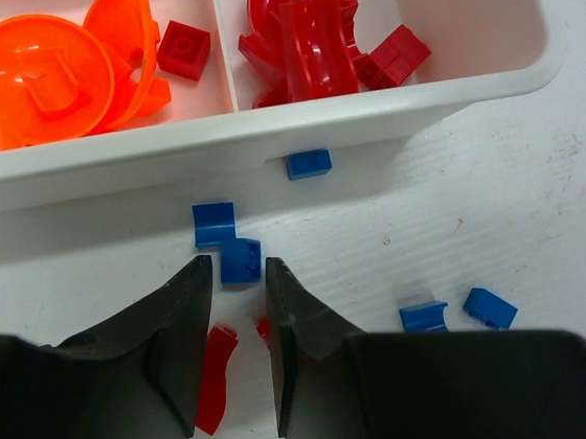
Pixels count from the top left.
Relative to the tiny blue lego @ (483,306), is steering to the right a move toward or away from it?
toward
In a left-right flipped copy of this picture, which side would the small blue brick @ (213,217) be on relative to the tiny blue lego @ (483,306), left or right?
right
